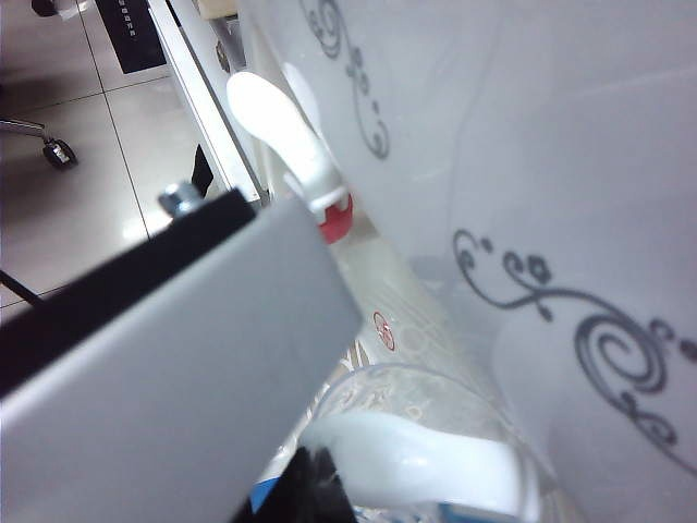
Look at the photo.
(1) does the camera sit more than 10 cm from the red-collared tap at pixel (332, 218)
A. Yes
B. No
Solution: A
(2) What margin of depth does the surface at (104, 229) have over the surface at (523, 149)?
A. 54.6 cm
B. 108.6 cm
C. 77.0 cm
Solution: B
(3) How far from the camera would you say the surface at (355, 19) is?
A. 9.8 cm
B. 17.3 cm
C. 5.5 cm
Solution: A
(4) Depth estimate for the surface at (526, 467), please.
A. 10.5 cm
B. 7.5 cm
C. 5.3 cm
D. 3.7 cm
Solution: A
